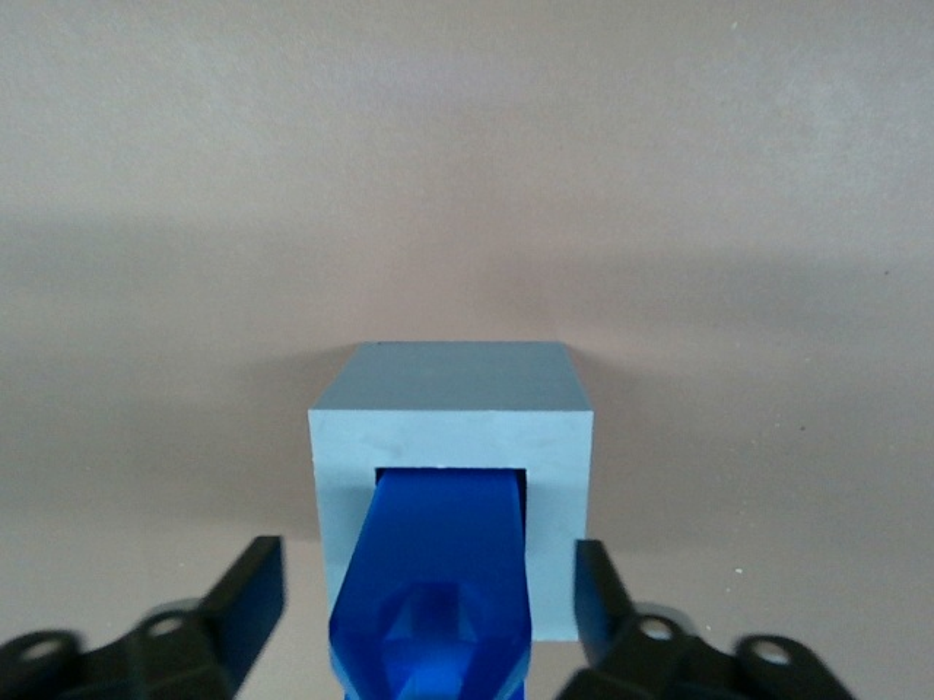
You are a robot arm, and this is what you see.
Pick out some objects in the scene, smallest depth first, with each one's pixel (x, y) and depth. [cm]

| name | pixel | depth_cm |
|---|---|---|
| blue plastic block | [432, 601] | 13.3 |
| light blue box | [514, 406] | 18.2 |

